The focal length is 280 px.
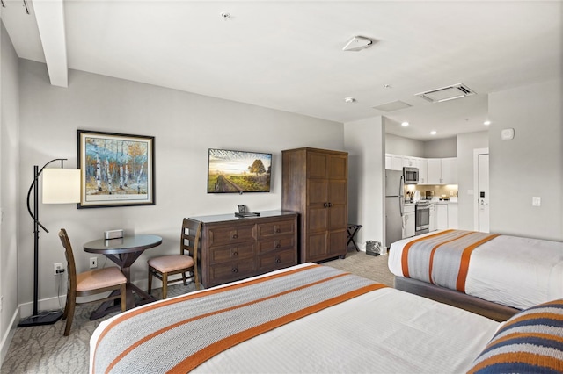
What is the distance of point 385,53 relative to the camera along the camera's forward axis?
2.80 metres

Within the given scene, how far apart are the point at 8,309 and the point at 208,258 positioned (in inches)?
71.4

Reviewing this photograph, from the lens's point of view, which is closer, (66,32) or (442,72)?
(66,32)

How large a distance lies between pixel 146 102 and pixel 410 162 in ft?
20.4

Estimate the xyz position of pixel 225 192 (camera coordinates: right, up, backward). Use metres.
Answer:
(-0.84, -0.09, -4.27)

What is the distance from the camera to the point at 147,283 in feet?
11.8

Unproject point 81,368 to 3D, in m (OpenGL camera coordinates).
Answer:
(-1.50, -1.36, -2.12)

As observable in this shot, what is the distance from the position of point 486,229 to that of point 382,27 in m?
5.90

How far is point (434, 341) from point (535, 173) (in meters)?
3.76

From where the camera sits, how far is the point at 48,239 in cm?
301

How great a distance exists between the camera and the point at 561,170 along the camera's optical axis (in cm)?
351

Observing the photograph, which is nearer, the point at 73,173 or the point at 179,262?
the point at 73,173

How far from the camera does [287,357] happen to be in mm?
1053

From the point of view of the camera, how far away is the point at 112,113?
3.36 m

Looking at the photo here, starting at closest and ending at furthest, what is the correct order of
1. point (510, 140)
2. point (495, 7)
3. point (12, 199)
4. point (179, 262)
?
1. point (495, 7)
2. point (12, 199)
3. point (179, 262)
4. point (510, 140)

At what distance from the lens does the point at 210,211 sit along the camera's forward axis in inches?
164

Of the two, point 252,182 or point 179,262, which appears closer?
point 179,262

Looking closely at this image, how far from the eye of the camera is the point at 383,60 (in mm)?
2959

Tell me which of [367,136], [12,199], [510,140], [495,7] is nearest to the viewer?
[495,7]

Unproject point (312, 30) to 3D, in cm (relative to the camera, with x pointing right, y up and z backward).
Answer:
(27, 133, -241)

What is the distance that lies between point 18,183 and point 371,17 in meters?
3.60

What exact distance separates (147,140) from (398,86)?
332cm

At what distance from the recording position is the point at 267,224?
4.12m
